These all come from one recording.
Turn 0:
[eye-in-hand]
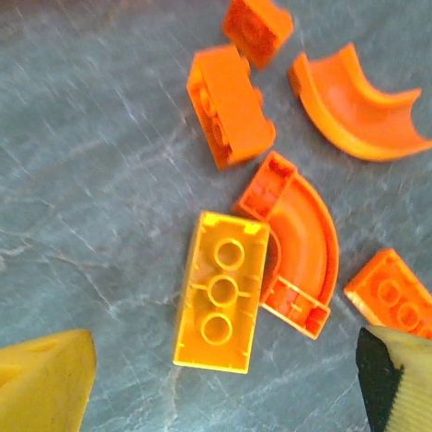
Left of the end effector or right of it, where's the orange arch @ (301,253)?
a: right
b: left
a
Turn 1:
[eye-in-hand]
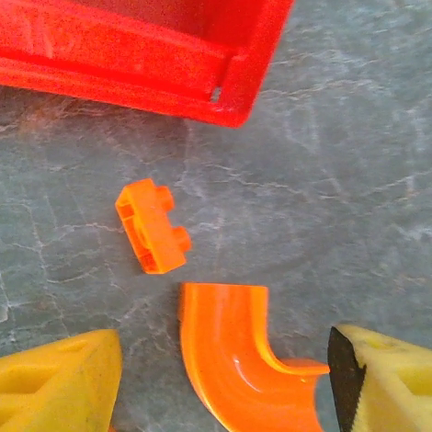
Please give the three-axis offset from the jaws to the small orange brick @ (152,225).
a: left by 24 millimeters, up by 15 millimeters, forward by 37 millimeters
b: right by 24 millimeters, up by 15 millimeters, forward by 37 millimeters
a
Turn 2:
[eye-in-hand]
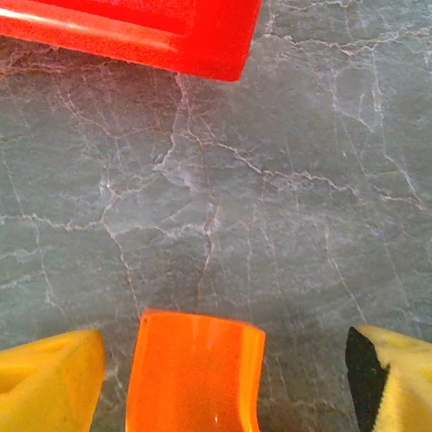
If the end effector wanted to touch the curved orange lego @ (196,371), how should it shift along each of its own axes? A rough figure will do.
Left by 7 millimeters, down by 6 millimeters, back by 3 millimeters.
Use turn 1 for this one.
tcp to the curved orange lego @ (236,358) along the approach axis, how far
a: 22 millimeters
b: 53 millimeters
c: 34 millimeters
c
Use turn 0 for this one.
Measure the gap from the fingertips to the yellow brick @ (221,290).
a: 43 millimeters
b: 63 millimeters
b
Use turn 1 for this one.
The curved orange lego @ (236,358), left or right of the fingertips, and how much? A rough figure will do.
Right by 6 millimeters.
